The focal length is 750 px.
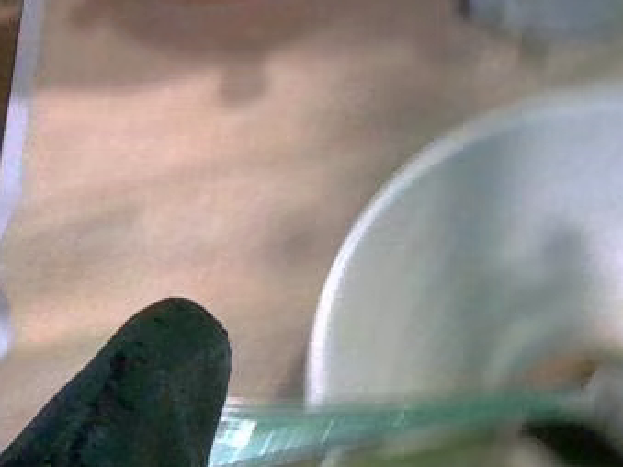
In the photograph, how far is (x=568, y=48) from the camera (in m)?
0.289

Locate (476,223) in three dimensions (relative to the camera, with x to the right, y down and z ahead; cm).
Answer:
(4.3, -0.3, 19.2)

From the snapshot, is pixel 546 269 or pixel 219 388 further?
pixel 546 269

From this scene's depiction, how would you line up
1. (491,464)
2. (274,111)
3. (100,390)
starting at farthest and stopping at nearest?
1. (274,111)
2. (491,464)
3. (100,390)

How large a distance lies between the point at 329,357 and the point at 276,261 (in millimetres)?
91

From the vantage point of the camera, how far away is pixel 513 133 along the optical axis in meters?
0.186

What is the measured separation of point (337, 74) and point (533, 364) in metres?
0.153

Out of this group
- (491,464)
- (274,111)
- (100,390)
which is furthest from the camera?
(274,111)

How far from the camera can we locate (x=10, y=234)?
0.280 m

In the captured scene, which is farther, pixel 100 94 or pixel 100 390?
pixel 100 94

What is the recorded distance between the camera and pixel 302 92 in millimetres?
301

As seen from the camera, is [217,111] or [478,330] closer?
[478,330]

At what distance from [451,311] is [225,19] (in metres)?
0.198

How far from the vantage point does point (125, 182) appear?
285 mm

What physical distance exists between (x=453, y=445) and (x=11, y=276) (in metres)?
0.165

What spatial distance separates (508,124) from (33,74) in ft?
0.753

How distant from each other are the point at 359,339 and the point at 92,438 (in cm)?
10.7

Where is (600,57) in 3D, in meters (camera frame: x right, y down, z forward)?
(0.114, -0.070, 0.287)

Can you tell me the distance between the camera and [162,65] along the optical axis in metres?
0.327

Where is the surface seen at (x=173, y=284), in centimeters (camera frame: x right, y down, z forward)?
(-4.5, 1.7, 25.2)

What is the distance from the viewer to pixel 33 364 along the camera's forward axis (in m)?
0.242

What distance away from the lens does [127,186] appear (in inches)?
11.20

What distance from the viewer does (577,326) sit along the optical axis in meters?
0.203
